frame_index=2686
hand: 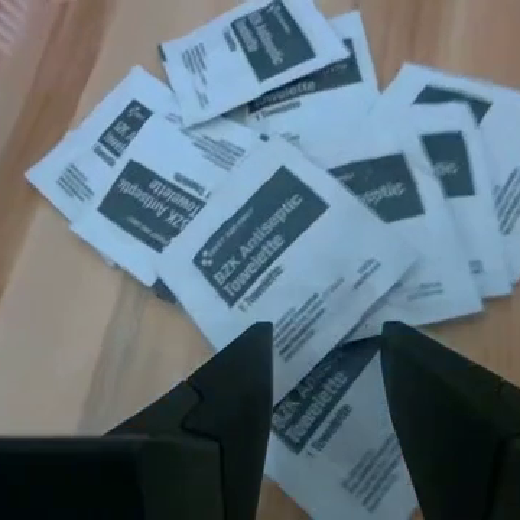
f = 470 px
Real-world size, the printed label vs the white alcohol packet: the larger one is the white alcohol packet.
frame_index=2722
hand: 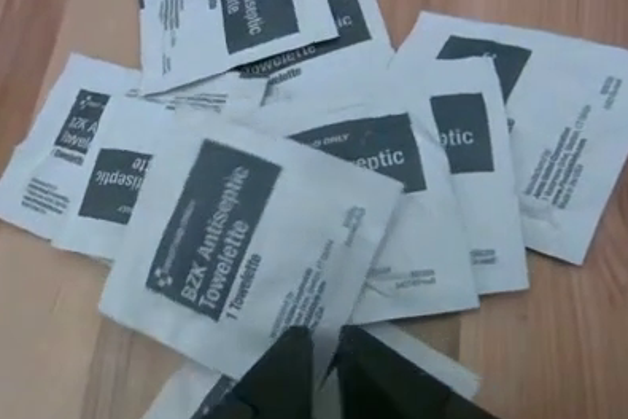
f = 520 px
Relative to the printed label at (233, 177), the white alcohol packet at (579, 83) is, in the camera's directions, 3.1 inches to the right, 0.8 inches up and 0.5 inches back.
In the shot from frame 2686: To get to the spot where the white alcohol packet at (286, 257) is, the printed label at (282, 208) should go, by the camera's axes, 0.0 inches to the right, 0.6 inches down and 0.2 inches back.
